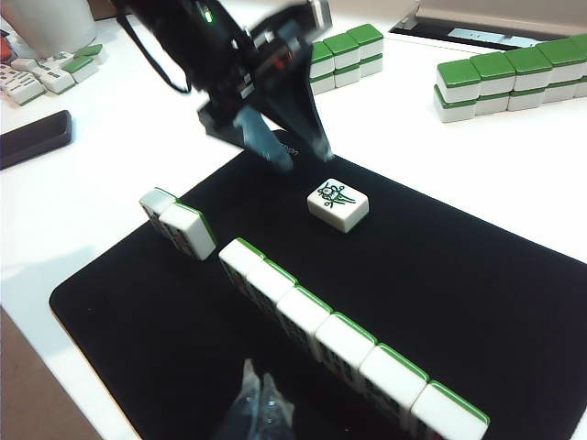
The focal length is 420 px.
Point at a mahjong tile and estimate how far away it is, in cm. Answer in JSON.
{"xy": [337, 203], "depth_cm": 34.8}
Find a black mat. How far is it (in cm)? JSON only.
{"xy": [513, 302], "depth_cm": 28.7}
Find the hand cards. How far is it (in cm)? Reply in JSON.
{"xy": [317, 335], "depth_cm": 24.8}
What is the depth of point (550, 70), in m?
0.399
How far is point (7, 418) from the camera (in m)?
1.090
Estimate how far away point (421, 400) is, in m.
0.214
